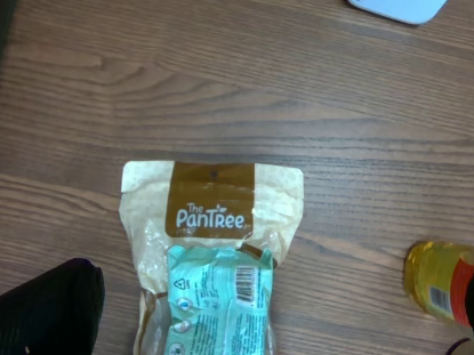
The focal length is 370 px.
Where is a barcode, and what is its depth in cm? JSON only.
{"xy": [244, 271], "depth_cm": 27.1}
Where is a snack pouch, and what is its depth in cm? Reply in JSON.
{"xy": [201, 210], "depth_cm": 29.7}
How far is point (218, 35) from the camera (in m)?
0.359
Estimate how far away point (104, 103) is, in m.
0.339
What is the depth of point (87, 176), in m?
0.328
